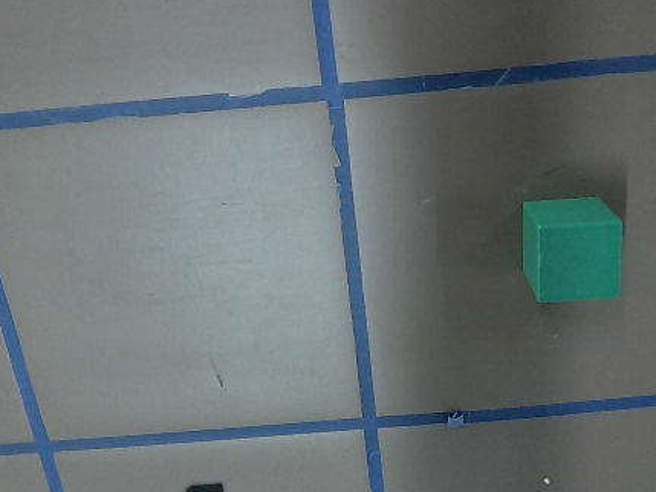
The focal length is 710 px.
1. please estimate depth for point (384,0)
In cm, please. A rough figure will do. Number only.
41
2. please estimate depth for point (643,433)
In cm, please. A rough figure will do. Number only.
50
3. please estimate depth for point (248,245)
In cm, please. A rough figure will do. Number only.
47
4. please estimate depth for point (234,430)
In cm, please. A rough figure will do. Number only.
53
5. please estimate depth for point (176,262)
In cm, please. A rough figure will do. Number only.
48
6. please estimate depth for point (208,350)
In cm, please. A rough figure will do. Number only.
50
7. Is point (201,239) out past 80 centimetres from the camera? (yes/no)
No
